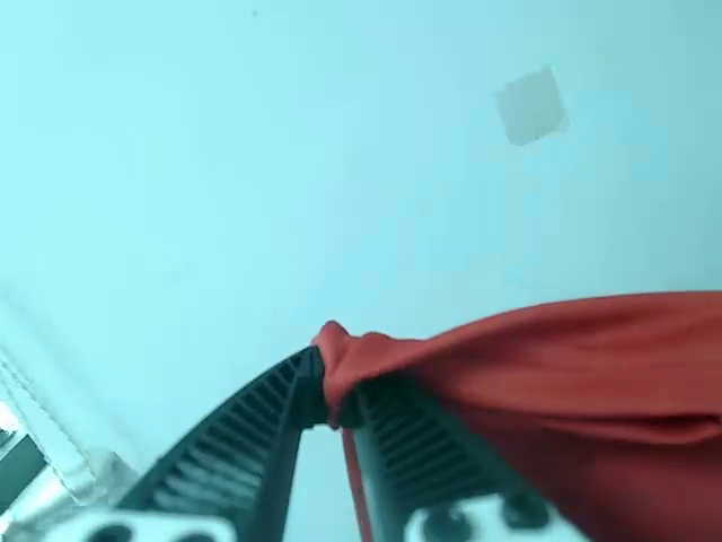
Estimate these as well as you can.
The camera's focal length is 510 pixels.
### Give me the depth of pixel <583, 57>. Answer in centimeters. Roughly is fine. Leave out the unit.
49

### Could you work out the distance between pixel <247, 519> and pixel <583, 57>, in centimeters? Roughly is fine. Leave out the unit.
54

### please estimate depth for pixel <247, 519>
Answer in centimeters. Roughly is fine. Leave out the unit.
8

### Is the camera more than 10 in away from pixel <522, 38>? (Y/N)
Y.

